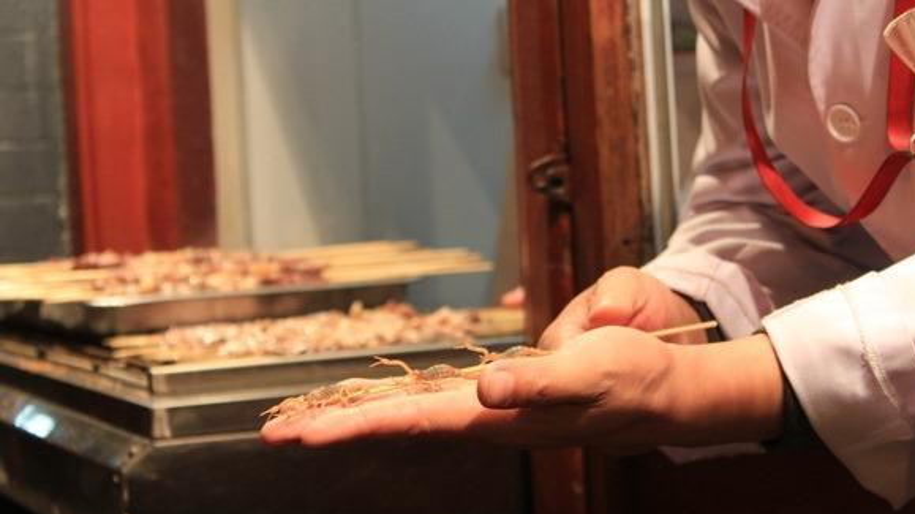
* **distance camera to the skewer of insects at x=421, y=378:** 101.9 cm.
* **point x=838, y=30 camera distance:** 102.1 cm.
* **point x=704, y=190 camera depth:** 119.8 cm.
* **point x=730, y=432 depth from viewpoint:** 96.5 cm.
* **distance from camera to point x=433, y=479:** 140.9 cm.
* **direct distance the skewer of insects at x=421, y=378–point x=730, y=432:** 14.3 cm.
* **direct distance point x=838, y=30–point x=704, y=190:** 19.2 cm.
